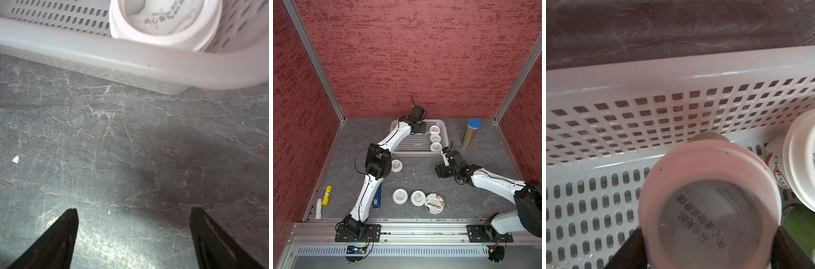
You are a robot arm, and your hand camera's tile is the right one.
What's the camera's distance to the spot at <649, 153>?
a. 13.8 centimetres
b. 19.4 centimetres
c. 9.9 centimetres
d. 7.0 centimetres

b. 19.4 centimetres

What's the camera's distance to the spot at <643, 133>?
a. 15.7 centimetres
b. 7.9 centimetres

a. 15.7 centimetres

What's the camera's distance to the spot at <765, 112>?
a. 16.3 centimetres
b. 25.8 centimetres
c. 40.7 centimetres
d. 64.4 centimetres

a. 16.3 centimetres

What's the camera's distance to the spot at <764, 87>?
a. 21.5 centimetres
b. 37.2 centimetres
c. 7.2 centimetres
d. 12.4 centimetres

d. 12.4 centimetres

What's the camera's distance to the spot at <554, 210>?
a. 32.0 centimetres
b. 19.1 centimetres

b. 19.1 centimetres

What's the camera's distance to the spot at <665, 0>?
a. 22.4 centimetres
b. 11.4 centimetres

a. 22.4 centimetres

